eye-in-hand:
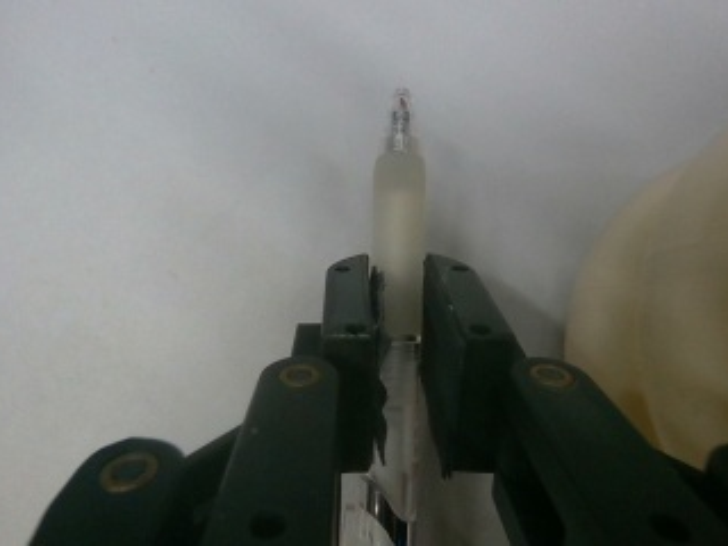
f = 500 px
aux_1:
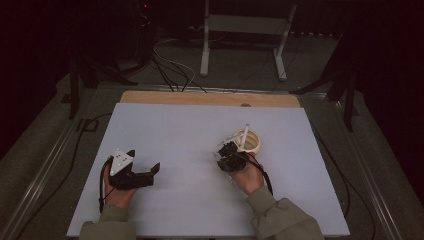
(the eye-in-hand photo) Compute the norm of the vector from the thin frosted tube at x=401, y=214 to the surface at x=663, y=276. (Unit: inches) 1.8 inches
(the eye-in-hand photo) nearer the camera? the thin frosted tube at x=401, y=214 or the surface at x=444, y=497 The thin frosted tube at x=401, y=214
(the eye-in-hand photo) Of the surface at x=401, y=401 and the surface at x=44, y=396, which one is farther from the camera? The surface at x=44, y=396
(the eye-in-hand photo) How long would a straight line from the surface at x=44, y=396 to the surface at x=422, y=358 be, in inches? 4.1 inches
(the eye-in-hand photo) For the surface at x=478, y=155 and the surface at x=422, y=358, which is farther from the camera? The surface at x=478, y=155
